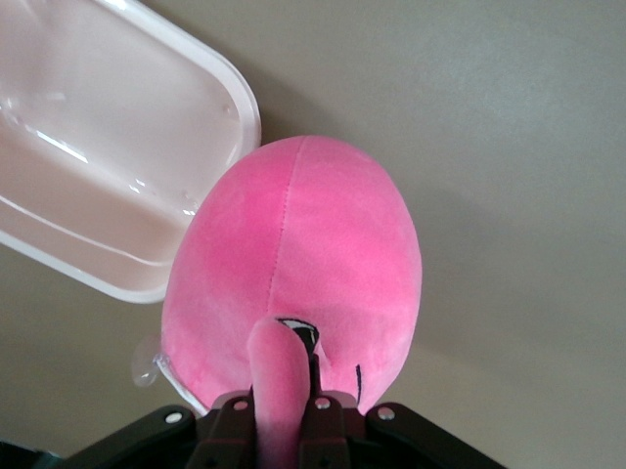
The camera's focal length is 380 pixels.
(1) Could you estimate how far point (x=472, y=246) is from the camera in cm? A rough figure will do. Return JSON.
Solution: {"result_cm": 46}
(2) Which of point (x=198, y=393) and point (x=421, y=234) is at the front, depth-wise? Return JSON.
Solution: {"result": "point (x=198, y=393)"}
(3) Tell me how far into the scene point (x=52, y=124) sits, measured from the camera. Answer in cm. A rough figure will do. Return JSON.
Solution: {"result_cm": 43}
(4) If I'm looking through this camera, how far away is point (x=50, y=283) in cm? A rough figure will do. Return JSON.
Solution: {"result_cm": 52}
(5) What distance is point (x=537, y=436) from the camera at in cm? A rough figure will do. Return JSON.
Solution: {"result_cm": 58}
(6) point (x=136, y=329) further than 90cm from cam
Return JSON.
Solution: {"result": false}
